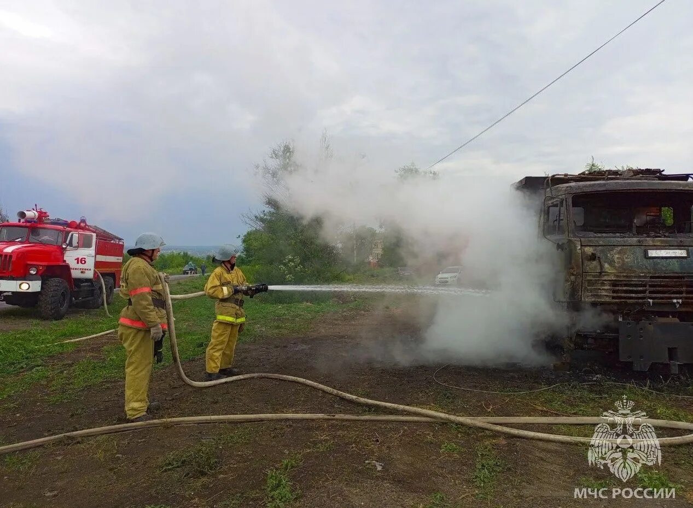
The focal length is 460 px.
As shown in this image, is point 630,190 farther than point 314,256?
No

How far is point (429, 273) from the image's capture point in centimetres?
1124

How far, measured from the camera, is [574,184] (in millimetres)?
6191

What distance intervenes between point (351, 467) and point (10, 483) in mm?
2690

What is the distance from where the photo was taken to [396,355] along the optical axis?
7.64 m

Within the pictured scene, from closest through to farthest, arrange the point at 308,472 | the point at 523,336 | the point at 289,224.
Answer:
the point at 308,472 < the point at 523,336 < the point at 289,224

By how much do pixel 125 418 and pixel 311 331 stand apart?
18.7 feet

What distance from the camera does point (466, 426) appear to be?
14.2 feet

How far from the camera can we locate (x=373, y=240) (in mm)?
11977

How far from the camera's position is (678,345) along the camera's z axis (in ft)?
17.6

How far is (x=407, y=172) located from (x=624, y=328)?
4.92 meters

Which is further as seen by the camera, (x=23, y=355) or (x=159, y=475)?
(x=23, y=355)

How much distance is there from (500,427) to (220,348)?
3703 mm

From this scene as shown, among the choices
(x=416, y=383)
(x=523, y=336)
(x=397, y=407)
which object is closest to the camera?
(x=397, y=407)

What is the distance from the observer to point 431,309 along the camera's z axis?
12852 millimetres

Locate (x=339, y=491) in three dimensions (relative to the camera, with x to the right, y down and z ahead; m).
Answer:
(-0.05, 1.69, 3.24)

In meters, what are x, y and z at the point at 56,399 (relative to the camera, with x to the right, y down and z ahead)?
(-3.61, 1.80, 5.66)

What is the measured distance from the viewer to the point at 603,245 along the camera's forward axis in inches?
220

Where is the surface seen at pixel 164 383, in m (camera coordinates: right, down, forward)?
(-2.50, 1.78, 6.26)

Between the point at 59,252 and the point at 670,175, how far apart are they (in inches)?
552

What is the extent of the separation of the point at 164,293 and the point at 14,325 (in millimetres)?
8175

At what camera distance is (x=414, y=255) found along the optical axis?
10.1 m

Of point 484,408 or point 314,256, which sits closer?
point 484,408
